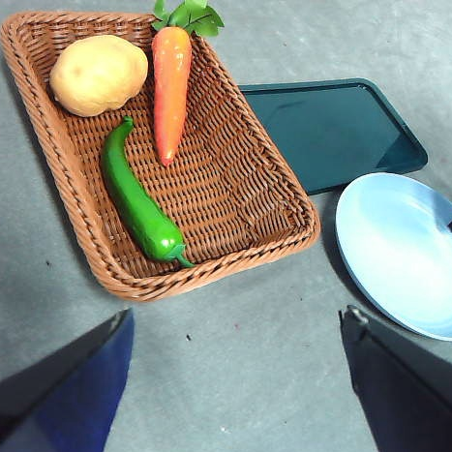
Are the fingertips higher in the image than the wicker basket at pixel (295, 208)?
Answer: no
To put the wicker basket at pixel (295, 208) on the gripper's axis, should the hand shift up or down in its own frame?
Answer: down
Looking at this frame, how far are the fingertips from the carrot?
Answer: 34.1cm
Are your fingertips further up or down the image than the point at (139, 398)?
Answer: up
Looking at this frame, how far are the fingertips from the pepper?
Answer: 24.5cm
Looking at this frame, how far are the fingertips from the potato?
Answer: 32.8cm
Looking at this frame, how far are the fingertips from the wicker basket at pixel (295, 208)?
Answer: 26.4cm
